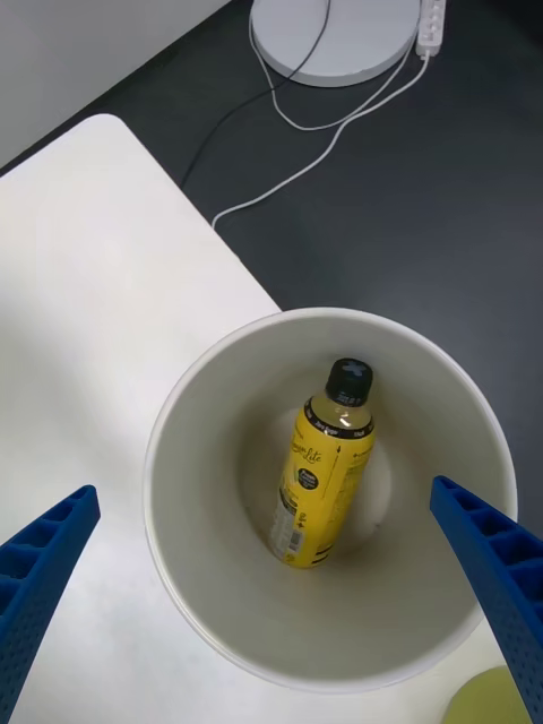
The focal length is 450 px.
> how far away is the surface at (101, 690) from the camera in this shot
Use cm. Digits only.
43.9
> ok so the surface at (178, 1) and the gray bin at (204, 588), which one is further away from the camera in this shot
surface at (178, 1)
